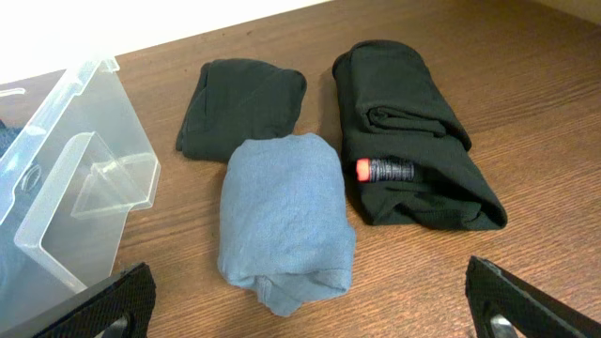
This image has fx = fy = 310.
What is the Euclidean distance from the gripper fingertips to the light blue cloth at (286, 242)? (in centimeters) Digits only.
Answer:
9.0
State whether the black cloth at (401, 125) appears left or right of the gripper.
Answer:
right
How much farther forward along the approach axis is the black cloth at (401, 125) than the fingertips? (in centimeters) Digits only.
Answer:
17.8
